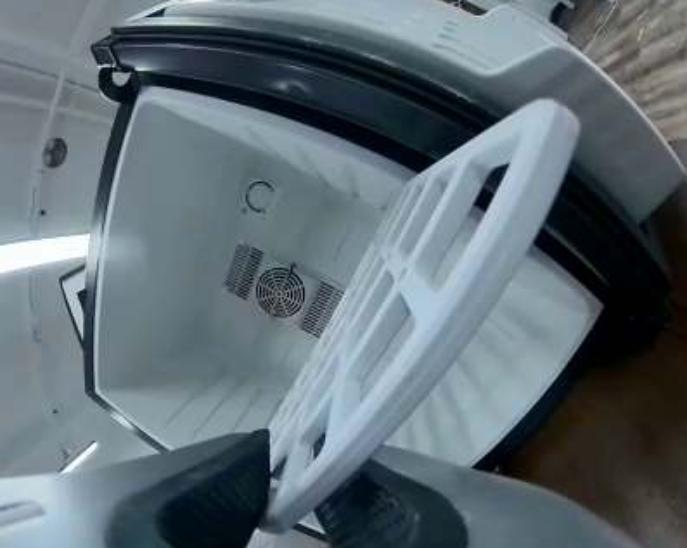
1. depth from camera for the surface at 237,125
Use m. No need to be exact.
Roughly 0.18 m
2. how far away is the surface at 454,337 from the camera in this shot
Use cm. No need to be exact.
Roughly 6 cm
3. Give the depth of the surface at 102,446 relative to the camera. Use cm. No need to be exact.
Roughly 218 cm
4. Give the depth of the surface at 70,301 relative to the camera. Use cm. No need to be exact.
Roughly 21 cm
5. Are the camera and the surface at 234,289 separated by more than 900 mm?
No
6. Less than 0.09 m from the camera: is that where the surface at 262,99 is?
No
